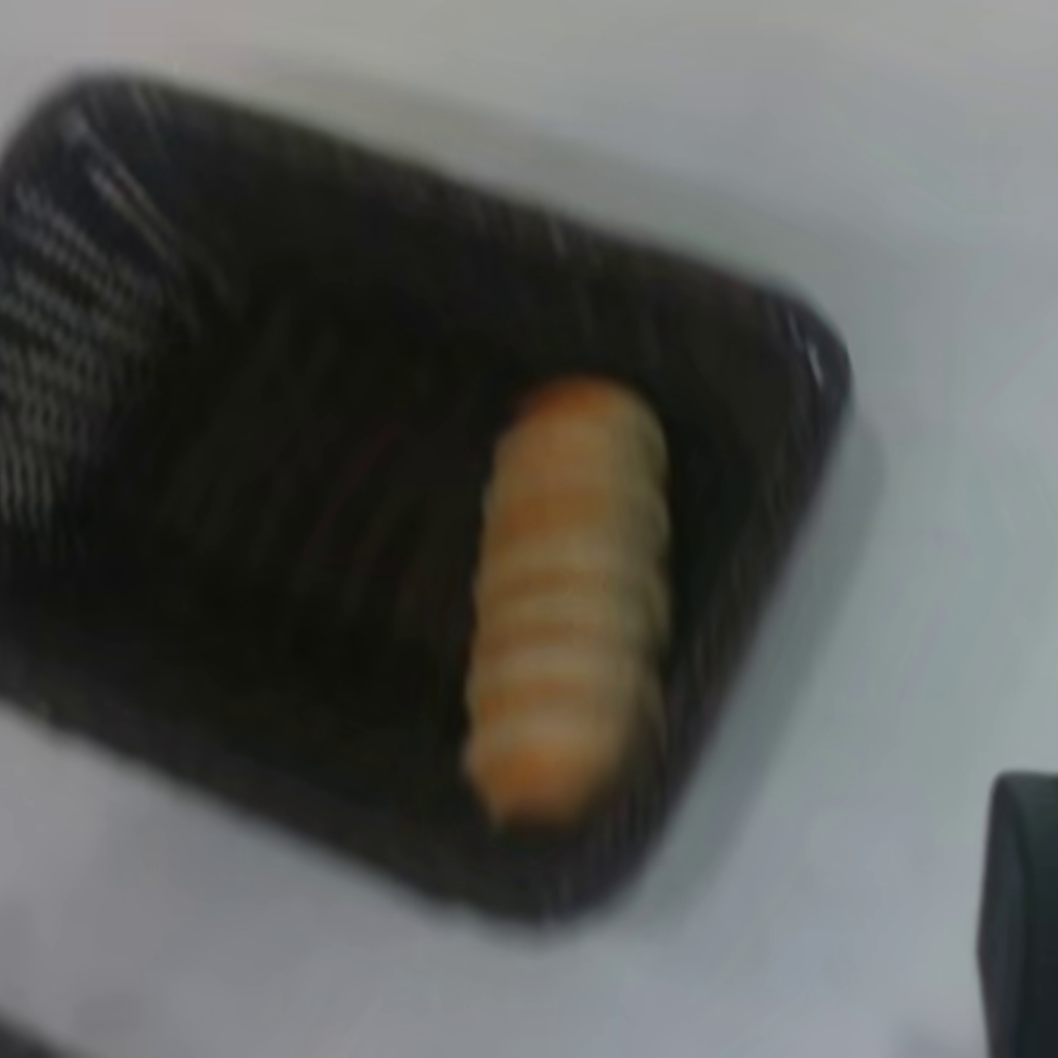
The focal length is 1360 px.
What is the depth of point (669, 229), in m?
0.51
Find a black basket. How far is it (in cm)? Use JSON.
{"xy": [211, 365], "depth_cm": 52.5}
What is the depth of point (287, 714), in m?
0.45
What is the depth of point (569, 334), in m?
0.45
